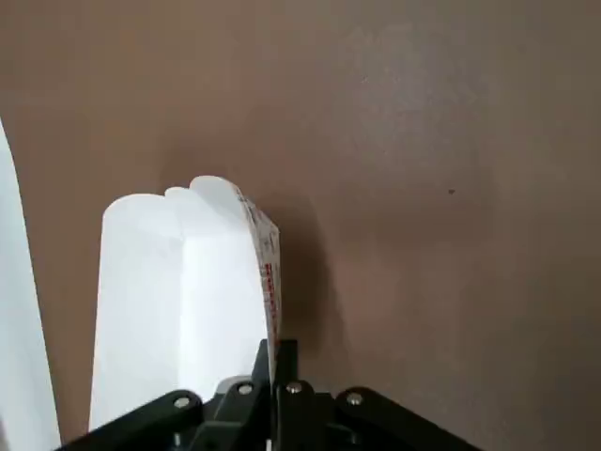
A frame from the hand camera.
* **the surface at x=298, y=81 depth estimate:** 7.6in
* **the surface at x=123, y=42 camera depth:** 9.1in
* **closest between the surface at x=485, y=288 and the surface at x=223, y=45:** the surface at x=485, y=288
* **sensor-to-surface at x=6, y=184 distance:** 11.3in
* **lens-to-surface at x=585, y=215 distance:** 6.1in
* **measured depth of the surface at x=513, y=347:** 6.7in
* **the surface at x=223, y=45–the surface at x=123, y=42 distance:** 3.0in
